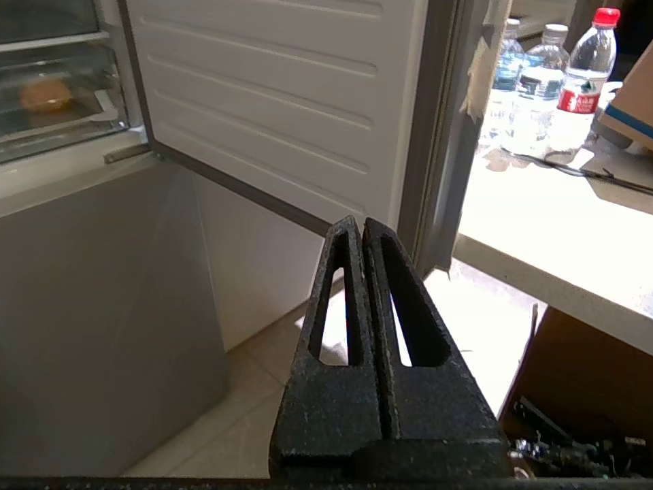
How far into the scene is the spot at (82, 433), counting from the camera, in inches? Around 37.1 in
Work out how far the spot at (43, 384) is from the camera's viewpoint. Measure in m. Around 0.827 m
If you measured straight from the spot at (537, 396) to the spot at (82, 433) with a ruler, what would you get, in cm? Around 110.9 cm
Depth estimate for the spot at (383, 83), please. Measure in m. Around 0.434 m
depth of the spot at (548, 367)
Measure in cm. Around 110.6 cm
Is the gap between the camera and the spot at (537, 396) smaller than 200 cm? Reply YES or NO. YES
